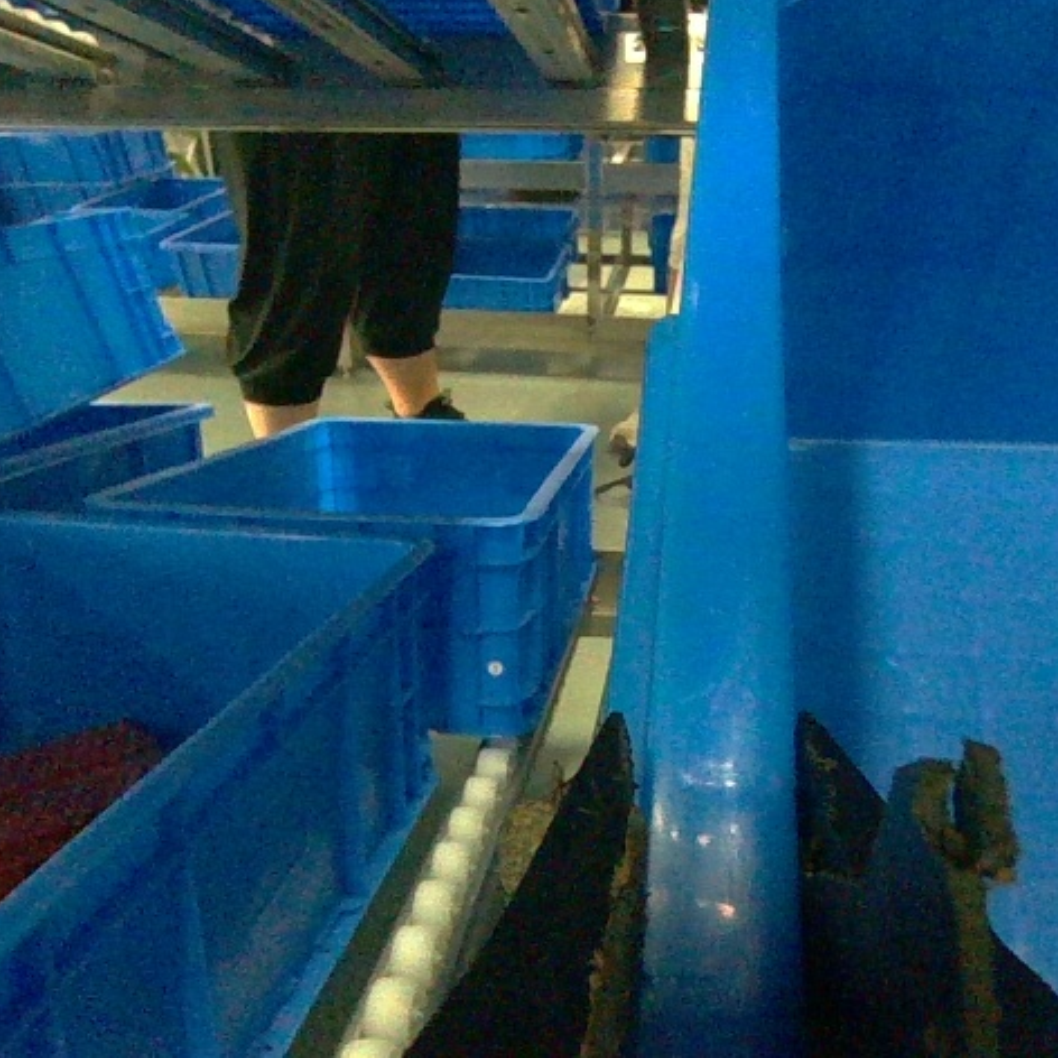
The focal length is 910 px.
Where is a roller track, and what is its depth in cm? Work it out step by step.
Pixel: (442, 879)
Edge pixels: (413, 894), (468, 919)
Apparent span = √((468 − 413)² + (919 − 894)²) = 60 px
Actual span ≈ 3.4 cm
Depth = focal length × actual span / apparent span = 910 × 3.4 / 60 = 51.6 cm
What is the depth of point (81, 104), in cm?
85.7
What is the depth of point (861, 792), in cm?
8.0
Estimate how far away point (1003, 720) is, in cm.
25.5
